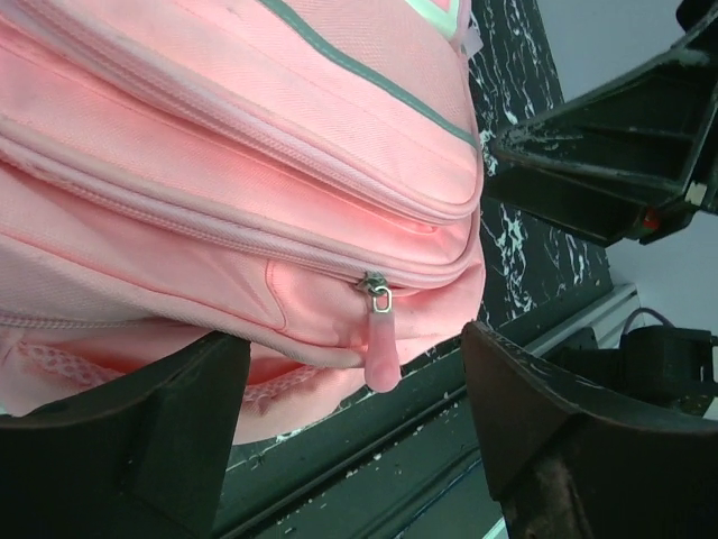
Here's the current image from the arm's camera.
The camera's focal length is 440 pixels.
Seen from the camera, which is farther off, the spot at (647,280) or the spot at (315,250)?
the spot at (647,280)

Along the viewing direction, how far away is the spot at (442,440)? Roughly is fine. Don't use digits.
thirty-eight centimetres

distance from camera to the spot at (456,450)? Roughly is fine. Don't use digits.
thirty-eight centimetres

Quick one: depth of the spot at (196,421)? Roughly is fine. Don't use digits.
ten centimetres

Identify the one closer to the camera: the spot at (546,459) or the spot at (623,84).
the spot at (546,459)

How much is the distance from the spot at (456,450) to the spot at (623,84)? Roughly is fine. Don't use digits.
thirty-one centimetres

